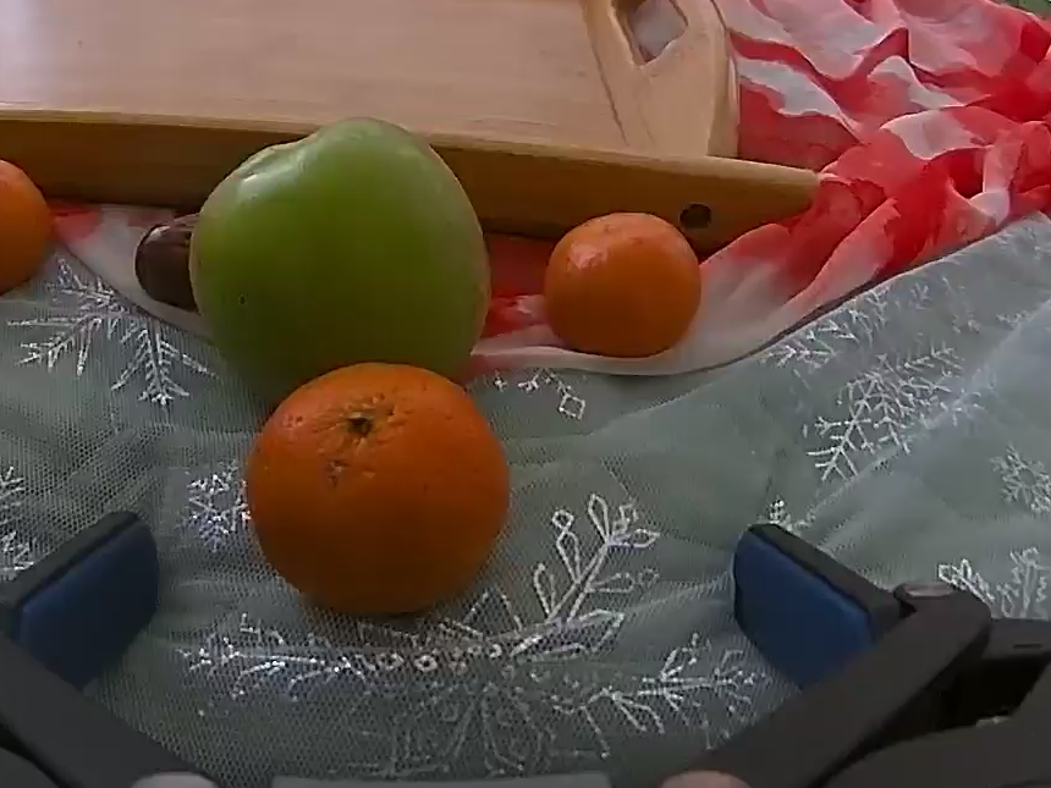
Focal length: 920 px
Turning the photo upside down by spinning it 180 degrees, on which side would the green apple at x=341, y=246 appear, left or right?
right

If this photo were mirrored side-to-side, on which side of centre would the green apple be: right or left?
right

A scanner reads this picture one horizontal line at a time, beginning with the bottom line. Which of the bright orange at x=375, y=488 or the green apple does it reach first?
the bright orange

